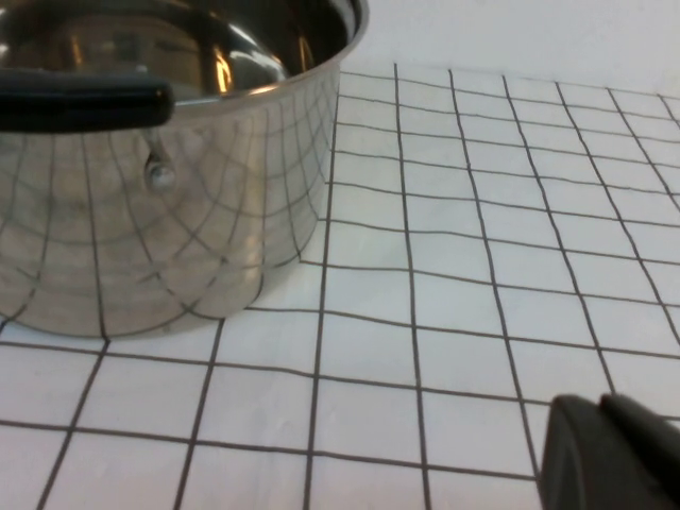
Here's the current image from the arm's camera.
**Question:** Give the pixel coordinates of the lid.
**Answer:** I don't see the lid anywhere in the frame.

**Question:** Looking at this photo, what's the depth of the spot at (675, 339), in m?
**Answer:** 0.351 m from the camera.

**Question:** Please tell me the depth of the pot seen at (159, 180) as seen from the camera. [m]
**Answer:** It's roughly 0.235 m from the lens.

